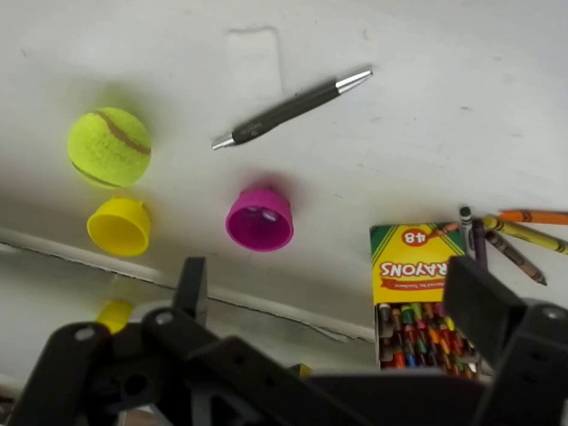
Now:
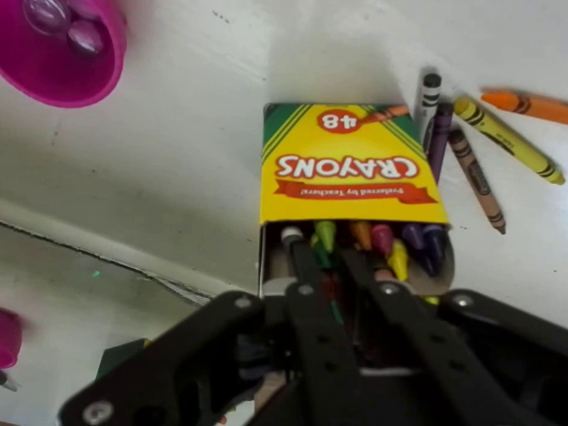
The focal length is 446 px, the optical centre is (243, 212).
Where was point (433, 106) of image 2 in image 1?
[469, 224]
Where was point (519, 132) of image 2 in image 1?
[533, 229]
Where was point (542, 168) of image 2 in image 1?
[556, 247]
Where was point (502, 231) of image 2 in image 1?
[544, 283]
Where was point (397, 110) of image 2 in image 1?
[450, 227]
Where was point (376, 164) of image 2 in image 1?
[436, 266]
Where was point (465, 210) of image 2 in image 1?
[512, 274]
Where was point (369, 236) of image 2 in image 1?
[432, 310]
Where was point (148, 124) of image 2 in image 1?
[302, 244]
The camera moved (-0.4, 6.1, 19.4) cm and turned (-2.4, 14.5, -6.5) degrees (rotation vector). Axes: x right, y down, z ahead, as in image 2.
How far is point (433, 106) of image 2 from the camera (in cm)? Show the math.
In image 1: (469, 224)
Lens distortion: small
With the camera's turn undone = (469, 224) rotated by (2.4, -14.5, 6.5) degrees = (339, 222)
Shift in y = 222 - 106 = 116 px
Pixels from centre = 222 - 212 = 10 px
Depth = (focal length * move down - pixels from centre * move ahead) / shift = (446 * 6.1 - 10 * 19.4) / 116 = (2720.6 - 194) / 116 = 2526.6 / 116 = 21.8 cm
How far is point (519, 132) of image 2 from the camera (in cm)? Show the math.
In image 1: (533, 229)
Lens distortion: small
With the camera's turn undone = (533, 229) rotated by (2.4, -14.5, 6.5) degrees = (390, 232)
Shift in x = 390 - 519 = -129 px
Pixels from centre = 390 - 243 = 147 px
Depth = (focal length * move right - pixels from centre * move ahead) / shift = (446 * (-0.4) - 147 * 19.4) / (-129) = (-178.4 - 2851.8) / (-129) = -3030.2 / (-129) = 23.5 cm
